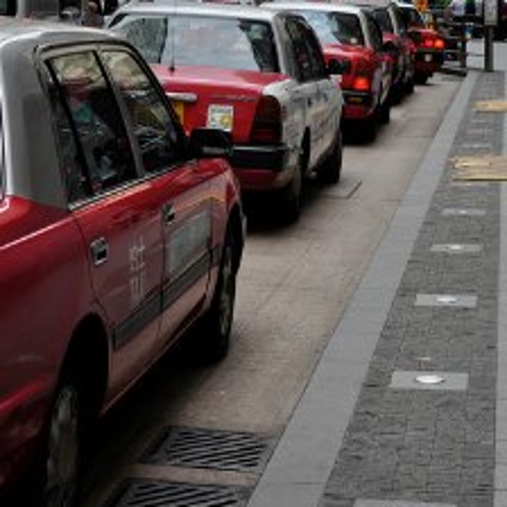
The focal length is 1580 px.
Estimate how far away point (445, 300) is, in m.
8.910
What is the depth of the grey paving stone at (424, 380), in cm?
706.2
